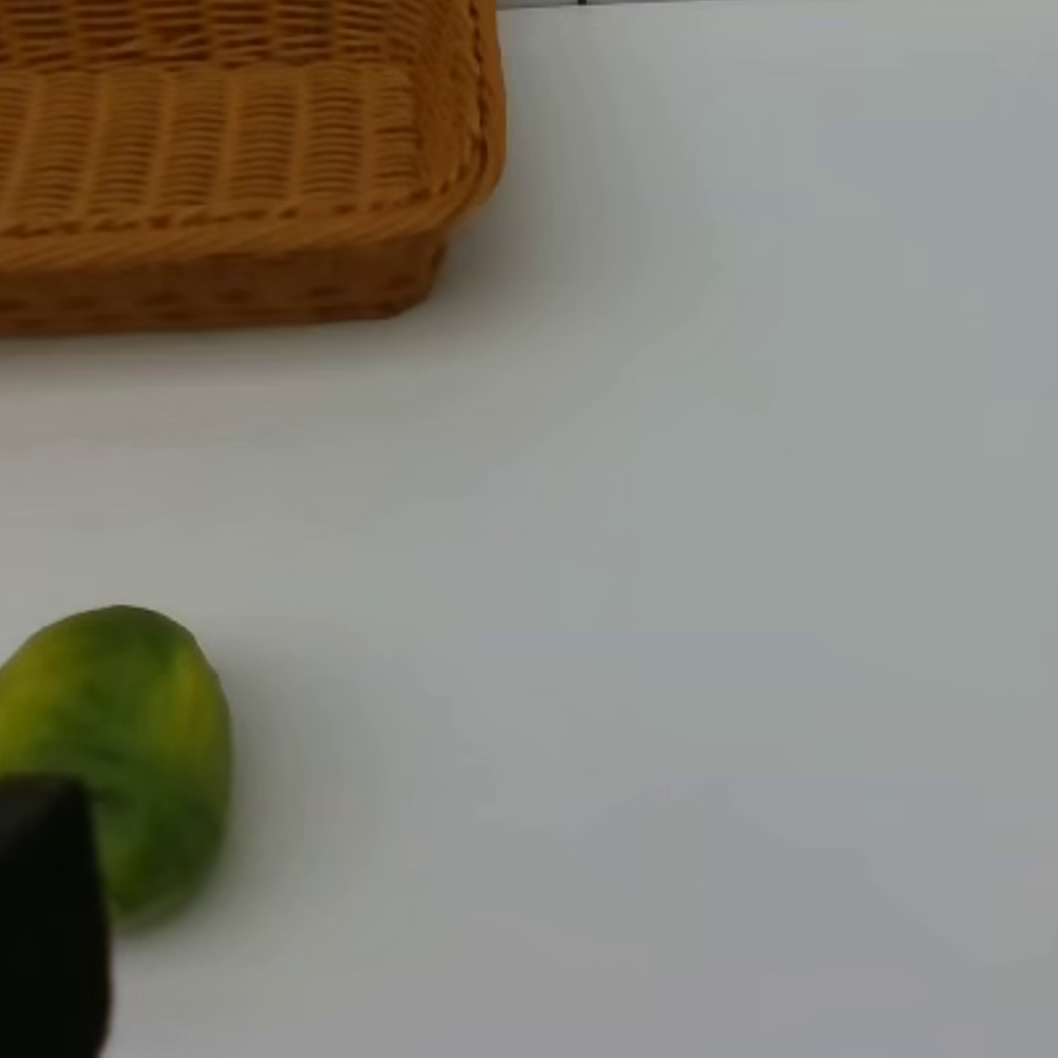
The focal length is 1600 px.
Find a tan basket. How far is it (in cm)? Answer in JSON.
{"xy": [198, 110], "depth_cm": 60.5}
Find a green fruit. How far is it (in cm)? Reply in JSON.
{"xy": [107, 699], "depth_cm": 37.6}
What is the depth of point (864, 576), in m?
0.468
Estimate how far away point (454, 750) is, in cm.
42.8
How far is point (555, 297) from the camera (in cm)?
55.4
